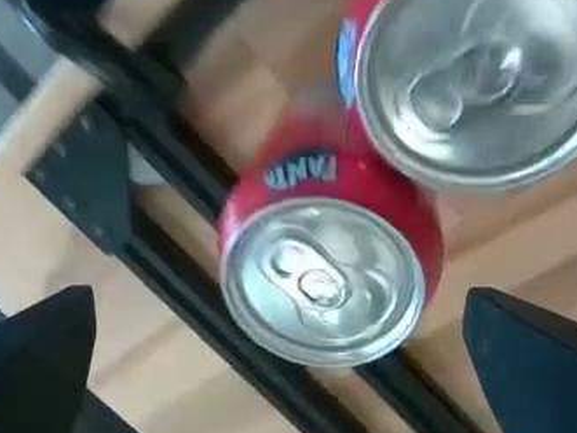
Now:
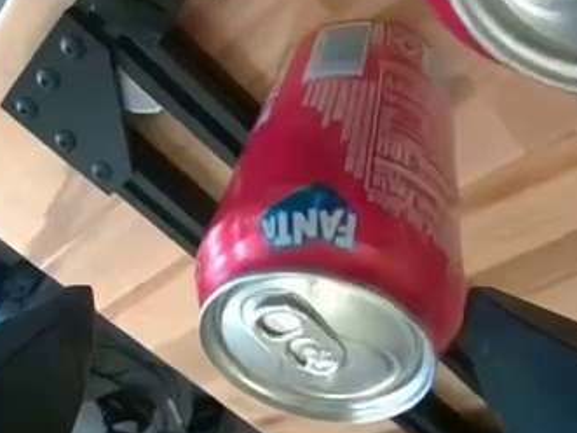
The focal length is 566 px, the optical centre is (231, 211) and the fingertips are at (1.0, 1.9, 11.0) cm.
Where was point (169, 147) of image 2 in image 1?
[163, 217]
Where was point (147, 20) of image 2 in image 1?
[154, 102]
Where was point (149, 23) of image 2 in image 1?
[156, 105]
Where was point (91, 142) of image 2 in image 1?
[98, 207]
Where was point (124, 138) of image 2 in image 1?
[127, 204]
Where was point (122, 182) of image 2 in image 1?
[122, 243]
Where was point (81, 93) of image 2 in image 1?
[94, 163]
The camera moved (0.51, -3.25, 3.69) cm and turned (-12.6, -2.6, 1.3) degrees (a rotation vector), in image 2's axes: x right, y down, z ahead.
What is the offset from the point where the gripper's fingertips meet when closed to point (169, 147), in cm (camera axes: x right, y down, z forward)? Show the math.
Match in image 1: (163, 217)
Lens distortion: small
With the camera's turn undone = (163, 217) rotated by (12.6, 2.6, -1.3) degrees = (187, 92)
Parallax in y = 92 - 147 = -55 px
Pixels from centre = 92 - 211 = -119 px
Depth = (focal length * move down - pixels from centre * move ahead) / parallax = (566 * (-3.25) - (-119) * 3.69) / (-55) = (-1839.5 - (-439.11)) / (-55) = -1400.39 / (-55) = 25.5 cm
Right of the camera = (x - centre x) * depth / focal length = (169 - 231) * 25.5 / 566 = -2.8 cm
Down from the camera = (y - centre y) * depth / focal length = (147 - 211) * 25.5 / 566 = -2.9 cm
From the fingertips = (right, down, depth) - fingertips = (-2.8, -2.9, 25.5) - (1.0, 1.9, 11.0) = (-3.8, -4.8, 14.5) cm
Between the fingers? no
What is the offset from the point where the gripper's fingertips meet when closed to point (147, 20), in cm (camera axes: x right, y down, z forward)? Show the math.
Match in image 1: (154, 102)
Lens distortion: small
With the camera's turn undone = (154, 102) rotated by (12.6, 2.6, -1.3) degrees = (172, -32)
Parallax in y = -32 - 20 = -52 px
Pixels from centre = -32 - 211 = -243 px
Depth = (focal length * move down - pixels from centre * move ahead) / parallax = (566 * (-3.25) - (-243) * 3.69) / (-52) = (-1839.5 - (-896.67)) / (-52) = -942.83 / (-52) = 18.1 cm
Right of the camera = (x - centre x) * depth / focal length = (147 - 231) * 18.1 / 566 = -2.7 cm
Down from the camera = (y - centre y) * depth / focal length = (20 - 211) * 18.1 / 566 = -6.1 cm
From the fingertips = (right, down, depth) - fingertips = (-2.7, -6.1, 18.1) - (1.0, 1.9, 11.0) = (-3.7, -8.0, 7.1) cm
Between the fingers? no
